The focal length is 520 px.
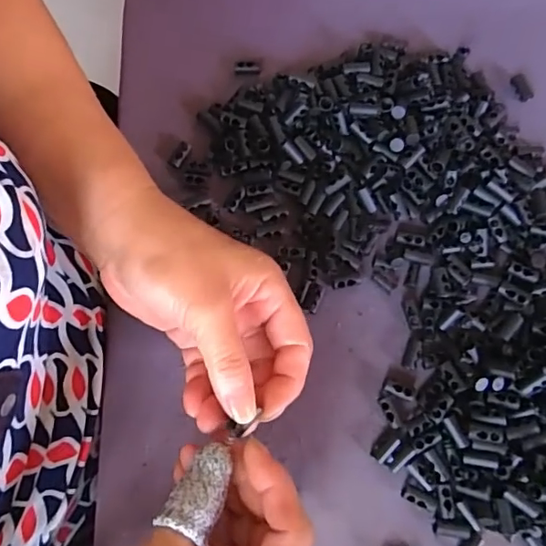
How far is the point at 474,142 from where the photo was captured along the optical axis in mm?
343

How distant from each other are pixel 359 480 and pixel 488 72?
0.285 meters

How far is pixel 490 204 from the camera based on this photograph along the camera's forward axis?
1.095 feet

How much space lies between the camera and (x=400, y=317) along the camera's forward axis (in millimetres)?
334

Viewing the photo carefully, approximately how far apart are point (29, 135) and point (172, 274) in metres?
0.108

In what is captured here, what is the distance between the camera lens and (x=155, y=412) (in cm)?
31.8

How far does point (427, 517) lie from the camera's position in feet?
1.011

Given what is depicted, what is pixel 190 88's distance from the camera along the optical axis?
1.159ft

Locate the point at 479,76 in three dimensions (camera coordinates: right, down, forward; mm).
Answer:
(144, -138, 359)

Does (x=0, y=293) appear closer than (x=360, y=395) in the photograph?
Yes

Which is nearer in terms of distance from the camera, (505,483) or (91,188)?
(91,188)

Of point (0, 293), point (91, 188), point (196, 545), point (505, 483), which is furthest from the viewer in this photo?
point (505, 483)

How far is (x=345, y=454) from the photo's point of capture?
1.031ft

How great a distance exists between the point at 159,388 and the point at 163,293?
0.101 m

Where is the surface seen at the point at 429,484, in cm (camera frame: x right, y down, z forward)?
(8.9, 12.0, 30.9)

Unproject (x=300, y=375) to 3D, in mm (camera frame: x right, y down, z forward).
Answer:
(14, 52, 269)

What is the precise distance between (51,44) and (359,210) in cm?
20.9

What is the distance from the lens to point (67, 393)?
0.296 metres

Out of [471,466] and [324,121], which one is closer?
[471,466]

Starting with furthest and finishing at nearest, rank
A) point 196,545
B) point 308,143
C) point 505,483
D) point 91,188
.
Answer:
point 308,143 > point 505,483 > point 91,188 > point 196,545

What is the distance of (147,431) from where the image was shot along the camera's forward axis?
316 millimetres

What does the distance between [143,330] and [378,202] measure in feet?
0.568
